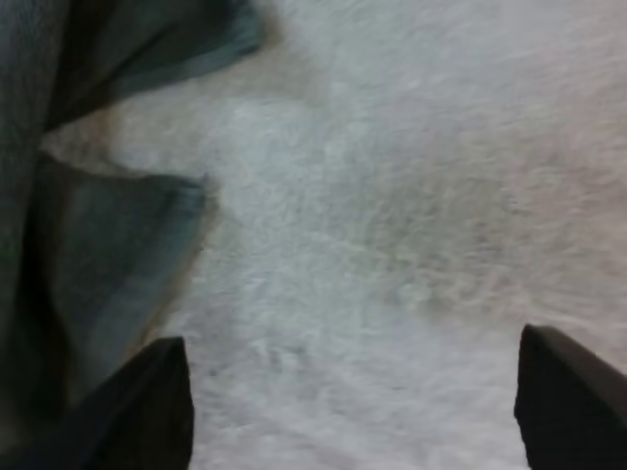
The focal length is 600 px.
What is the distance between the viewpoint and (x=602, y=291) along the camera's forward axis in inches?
8.31

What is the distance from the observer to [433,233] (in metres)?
0.23

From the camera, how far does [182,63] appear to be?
0.820 ft

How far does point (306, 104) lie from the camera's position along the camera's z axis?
0.777 ft

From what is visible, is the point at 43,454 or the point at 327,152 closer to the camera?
the point at 43,454

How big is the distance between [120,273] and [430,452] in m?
0.14

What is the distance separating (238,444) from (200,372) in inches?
1.32

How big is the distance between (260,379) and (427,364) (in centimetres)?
6.9

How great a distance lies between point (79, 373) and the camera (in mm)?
244

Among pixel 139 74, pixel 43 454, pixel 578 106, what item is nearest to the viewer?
pixel 43 454

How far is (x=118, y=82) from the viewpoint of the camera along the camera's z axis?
258mm

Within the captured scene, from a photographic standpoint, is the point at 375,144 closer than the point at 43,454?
No

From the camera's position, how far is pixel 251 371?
0.811 feet

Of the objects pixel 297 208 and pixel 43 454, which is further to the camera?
pixel 297 208

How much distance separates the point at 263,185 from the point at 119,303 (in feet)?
0.25

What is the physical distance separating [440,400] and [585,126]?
4.43 inches

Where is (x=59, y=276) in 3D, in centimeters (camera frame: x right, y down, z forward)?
(-10.6, 1.3, 24.4)

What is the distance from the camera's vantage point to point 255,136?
0.796ft

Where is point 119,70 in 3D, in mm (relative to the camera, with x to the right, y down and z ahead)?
(-86, -74, 257)

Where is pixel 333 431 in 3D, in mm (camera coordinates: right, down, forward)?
(5, 75, 239)

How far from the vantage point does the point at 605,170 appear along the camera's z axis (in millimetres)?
210

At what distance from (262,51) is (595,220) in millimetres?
142

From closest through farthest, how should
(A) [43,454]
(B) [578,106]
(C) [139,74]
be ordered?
(A) [43,454] → (B) [578,106] → (C) [139,74]
